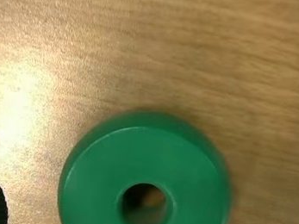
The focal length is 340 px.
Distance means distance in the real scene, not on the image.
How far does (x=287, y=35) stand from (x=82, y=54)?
74mm

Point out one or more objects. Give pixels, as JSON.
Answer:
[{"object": "dark green ring", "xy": [93, 211]}]

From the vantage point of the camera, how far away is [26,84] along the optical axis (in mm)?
124

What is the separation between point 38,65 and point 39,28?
0.044ft

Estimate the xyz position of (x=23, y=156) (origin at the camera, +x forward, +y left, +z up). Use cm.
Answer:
(12.9, 4.7, -1.6)

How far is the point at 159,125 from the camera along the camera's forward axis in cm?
10.6

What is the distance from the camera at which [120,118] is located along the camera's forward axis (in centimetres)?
11.2

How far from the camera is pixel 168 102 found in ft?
0.400

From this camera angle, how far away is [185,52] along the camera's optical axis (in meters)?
0.118

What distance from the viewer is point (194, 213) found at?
0.108 m

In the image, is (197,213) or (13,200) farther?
(13,200)

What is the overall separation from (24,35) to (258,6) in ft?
0.277

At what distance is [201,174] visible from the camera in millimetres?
106

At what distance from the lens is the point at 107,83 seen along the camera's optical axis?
12.2cm

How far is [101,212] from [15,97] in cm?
5.2

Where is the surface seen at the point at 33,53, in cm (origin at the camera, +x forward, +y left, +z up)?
(12.2, 4.2, 2.1)
